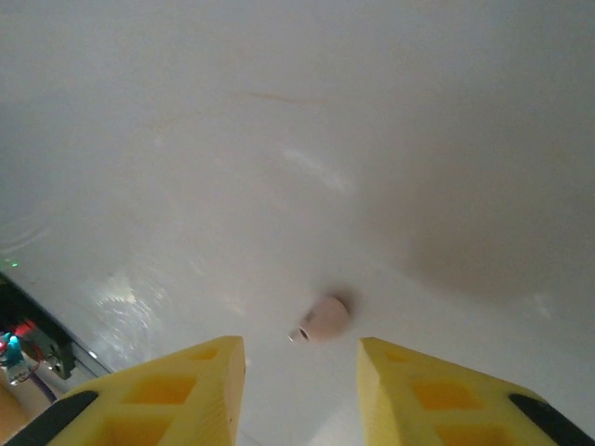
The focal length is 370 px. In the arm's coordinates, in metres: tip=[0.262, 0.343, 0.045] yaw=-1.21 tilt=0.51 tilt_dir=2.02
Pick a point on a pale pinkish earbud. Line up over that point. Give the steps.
Pale pinkish earbud: at (327, 320)
Spot straight below the gripper: (346, 288)
Error right in the image: about -0.002 m
Error up in the image: about -0.009 m
Image right, in the arm's axes = (cos(yaw), sin(yaw)) = (cos(-1.21), sin(-1.21)) = (0.353, -0.936)
Image up, in the arm's axes = (-sin(yaw), cos(yaw)) = (0.936, 0.353)
Move = error right * image right + error up * image up = -0.002 * (0.353, -0.936) + (-0.009) * (0.936, 0.353) = (-0.009, -0.001) m
Goal = tip + move = (0.262, 0.343) + (-0.009, -0.001) = (0.253, 0.342) m
Distance to move = sqrt((-0.009)^2 + (-0.001)^2) = 0.009 m
Lined up already (within 0.02 m)? 0.009 < 0.02, so yes
